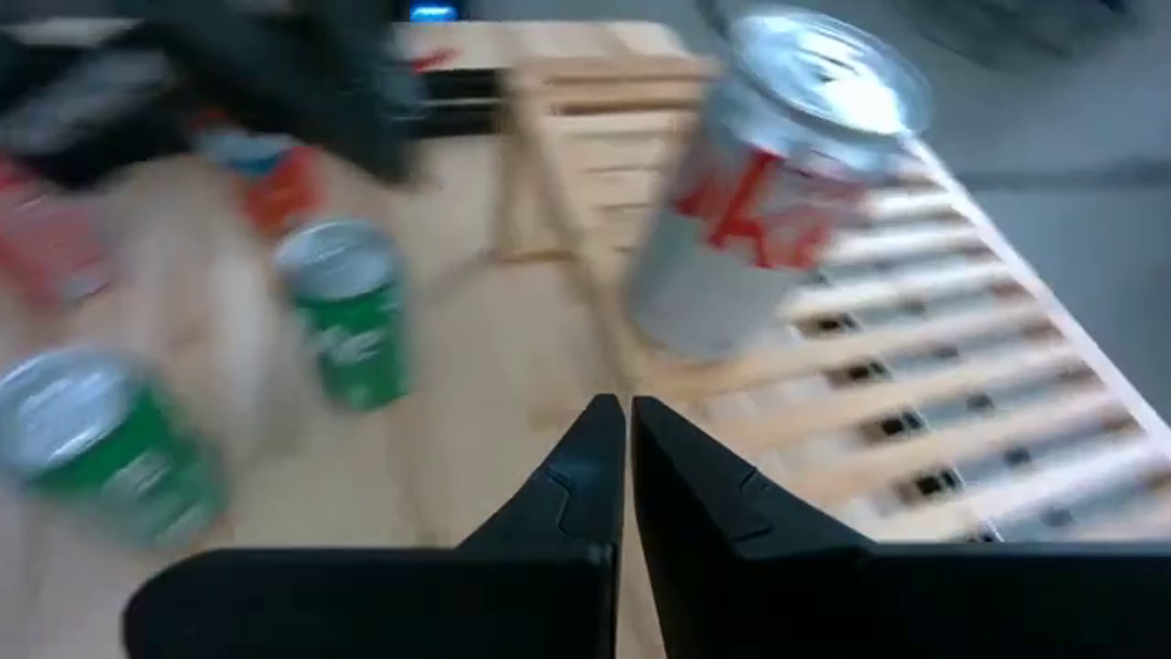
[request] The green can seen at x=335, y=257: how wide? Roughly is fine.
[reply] 2 inches
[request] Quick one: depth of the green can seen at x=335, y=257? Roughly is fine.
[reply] 12 inches
